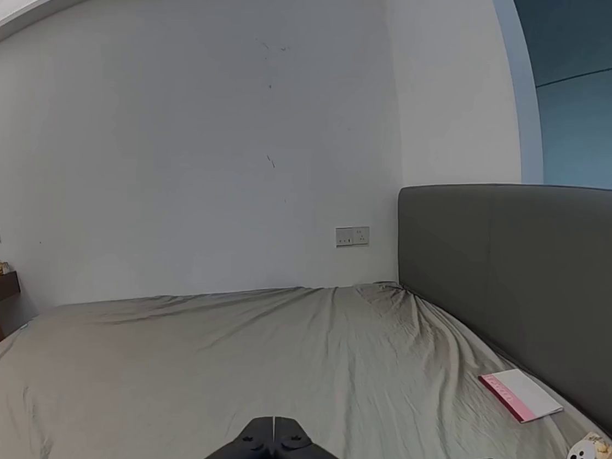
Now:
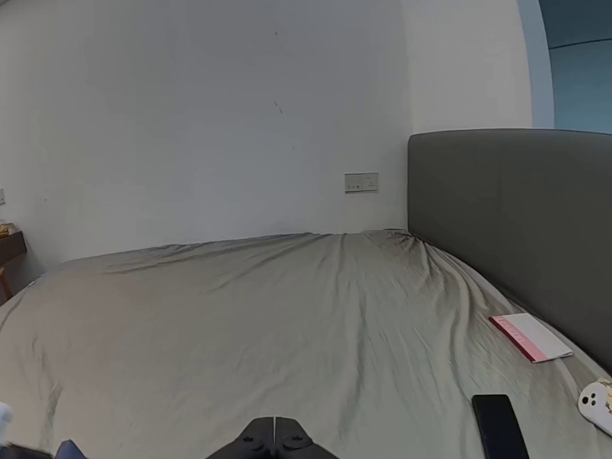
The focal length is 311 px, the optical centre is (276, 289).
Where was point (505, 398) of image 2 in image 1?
out of view
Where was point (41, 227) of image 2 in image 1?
[35, 269]
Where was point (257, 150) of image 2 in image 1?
[250, 204]
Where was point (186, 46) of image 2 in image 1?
[183, 97]
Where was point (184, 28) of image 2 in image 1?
[182, 78]
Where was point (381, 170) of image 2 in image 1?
[372, 224]
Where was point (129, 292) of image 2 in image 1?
[120, 346]
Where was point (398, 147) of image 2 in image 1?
[388, 200]
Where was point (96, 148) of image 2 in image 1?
[92, 194]
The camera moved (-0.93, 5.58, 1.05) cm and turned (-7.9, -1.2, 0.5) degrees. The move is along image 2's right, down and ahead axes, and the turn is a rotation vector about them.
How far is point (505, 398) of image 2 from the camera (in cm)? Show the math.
In image 1: out of view, so can't triangulate
Estimated depth ~ 45.4 cm
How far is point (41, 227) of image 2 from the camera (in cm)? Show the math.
In image 1: (35, 269)
Lens distortion: too large to triangulate
Estimated depth ~ 149.8 cm
